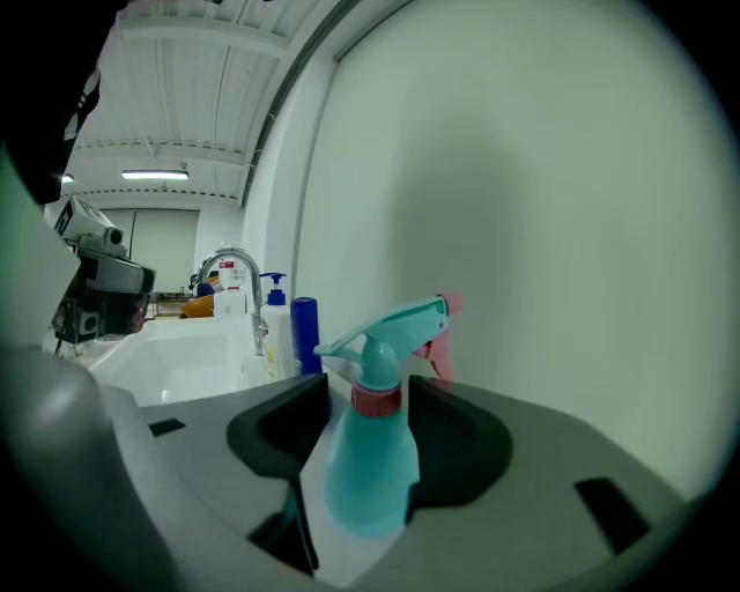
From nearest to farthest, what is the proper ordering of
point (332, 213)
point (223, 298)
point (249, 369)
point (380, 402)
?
point (380, 402), point (249, 369), point (332, 213), point (223, 298)

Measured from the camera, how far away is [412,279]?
12.59 inches

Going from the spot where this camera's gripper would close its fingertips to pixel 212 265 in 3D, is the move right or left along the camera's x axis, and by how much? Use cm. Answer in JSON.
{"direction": "left", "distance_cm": 34.1}

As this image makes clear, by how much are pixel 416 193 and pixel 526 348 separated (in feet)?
1.04

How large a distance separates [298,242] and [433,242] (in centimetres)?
58.1

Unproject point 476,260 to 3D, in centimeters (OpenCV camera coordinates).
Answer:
(15.8, -4.8, 23.5)

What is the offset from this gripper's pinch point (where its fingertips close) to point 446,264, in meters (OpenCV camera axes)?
(0.131, -0.100, 0.164)

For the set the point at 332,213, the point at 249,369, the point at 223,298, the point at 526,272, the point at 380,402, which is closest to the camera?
the point at 380,402

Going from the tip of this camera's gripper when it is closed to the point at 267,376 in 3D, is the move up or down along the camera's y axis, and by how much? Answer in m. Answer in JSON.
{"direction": "down", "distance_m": 0.102}

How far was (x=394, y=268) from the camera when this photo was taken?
1.146 feet

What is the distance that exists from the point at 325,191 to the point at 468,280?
1.849ft

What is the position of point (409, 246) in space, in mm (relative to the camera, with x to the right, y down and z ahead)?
(74, -88, 322)

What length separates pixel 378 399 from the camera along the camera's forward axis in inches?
3.65

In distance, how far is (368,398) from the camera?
93 mm

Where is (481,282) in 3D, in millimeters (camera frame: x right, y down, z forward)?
(162, -15, 231)

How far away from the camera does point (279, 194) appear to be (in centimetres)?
60.7

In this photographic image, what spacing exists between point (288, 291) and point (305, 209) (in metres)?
0.36

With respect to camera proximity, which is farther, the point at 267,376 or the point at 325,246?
the point at 325,246

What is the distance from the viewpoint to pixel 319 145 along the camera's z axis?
24.69 inches

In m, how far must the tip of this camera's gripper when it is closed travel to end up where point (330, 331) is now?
0.44

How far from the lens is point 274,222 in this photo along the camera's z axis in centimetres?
61.3

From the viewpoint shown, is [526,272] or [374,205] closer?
[526,272]

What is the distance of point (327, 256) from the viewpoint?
54.2 cm

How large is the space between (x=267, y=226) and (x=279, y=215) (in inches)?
2.49

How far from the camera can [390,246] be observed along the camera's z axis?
35.7 centimetres

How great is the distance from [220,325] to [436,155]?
2.986ft

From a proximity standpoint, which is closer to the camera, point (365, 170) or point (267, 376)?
point (267, 376)
